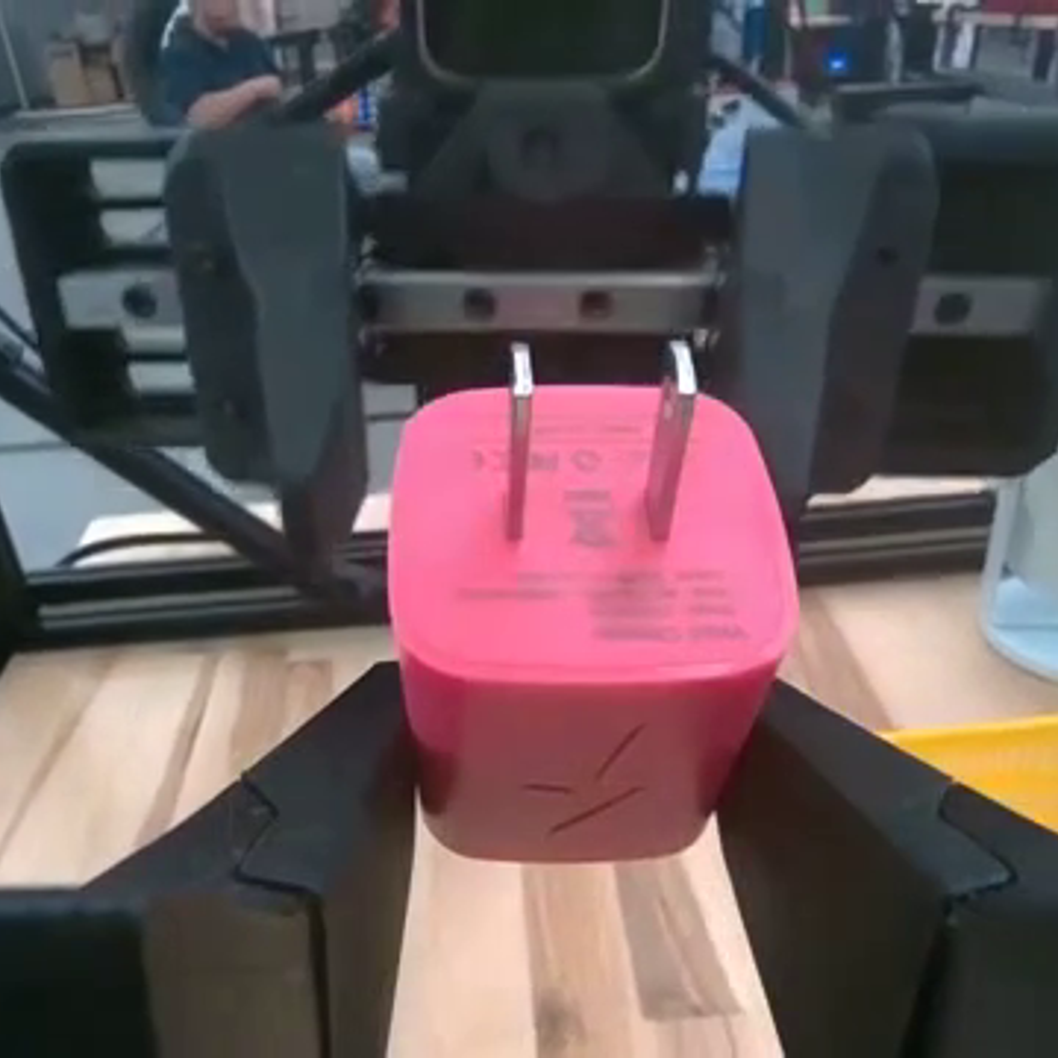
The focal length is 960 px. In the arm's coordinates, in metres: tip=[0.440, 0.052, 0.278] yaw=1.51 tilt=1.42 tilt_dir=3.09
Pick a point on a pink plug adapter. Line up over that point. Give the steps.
Pink plug adapter: at (592, 548)
Going straight down, the gripper lands at: (569, 700)
Gap right in the picture ≈ 0.001 m
Gap up in the picture ≈ -0.016 m, ignoring height (the point only appears above the landing spot because of the viewpoint)
Picture right, in the arm's axes = (cos(yaw), sin(yaw)) = (cos(1.51), sin(1.51)) = (0.061, 0.998)
Picture up, in the arm's axes = (-sin(yaw), cos(yaw)) = (-0.998, 0.061)
Move = gap right × picture right + gap up × picture up = 0.001 × (0.061, 0.998) + (-0.016) × (-0.998, 0.061) = (0.016, 0.000) m
Target = tip + move = (0.440, 0.052) + (0.016, 0.000) = (0.456, 0.052) m
Length of the move = √(0.016² + 0.000²) = 0.016 m
Already lined up (within 0.02 m)? 0.016 < 0.02, so yes
